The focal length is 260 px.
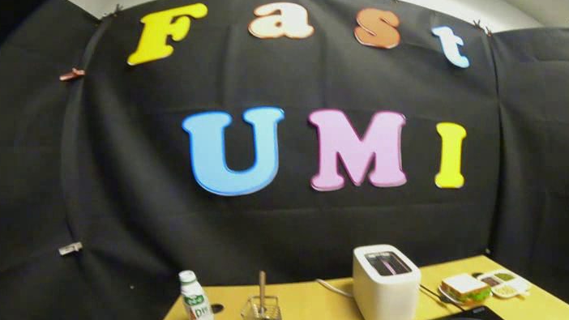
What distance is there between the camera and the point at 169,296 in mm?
788

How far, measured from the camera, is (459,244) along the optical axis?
939 mm

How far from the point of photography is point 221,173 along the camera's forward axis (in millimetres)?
864

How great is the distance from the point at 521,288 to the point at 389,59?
1065 millimetres

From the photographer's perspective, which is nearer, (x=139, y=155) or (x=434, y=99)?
(x=139, y=155)

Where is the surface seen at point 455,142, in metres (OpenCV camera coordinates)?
(0.734, -0.126, 0.971)

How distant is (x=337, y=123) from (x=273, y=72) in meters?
0.319

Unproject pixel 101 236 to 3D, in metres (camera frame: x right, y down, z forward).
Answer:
(-0.687, 0.256, 0.747)

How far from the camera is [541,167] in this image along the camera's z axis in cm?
88.1

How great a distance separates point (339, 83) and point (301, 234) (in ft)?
2.144

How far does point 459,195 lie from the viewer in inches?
37.52

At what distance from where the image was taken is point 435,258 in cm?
92.1

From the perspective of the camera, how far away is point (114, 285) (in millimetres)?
710

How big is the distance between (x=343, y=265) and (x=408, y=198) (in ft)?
1.314

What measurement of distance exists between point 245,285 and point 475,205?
1092mm

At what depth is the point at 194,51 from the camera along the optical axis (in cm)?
88.8

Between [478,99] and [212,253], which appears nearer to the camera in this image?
[212,253]

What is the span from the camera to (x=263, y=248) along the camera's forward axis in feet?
2.838

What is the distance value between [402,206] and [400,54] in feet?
2.453

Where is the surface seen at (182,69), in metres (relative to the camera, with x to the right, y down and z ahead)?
(-0.385, -0.404, 0.877)
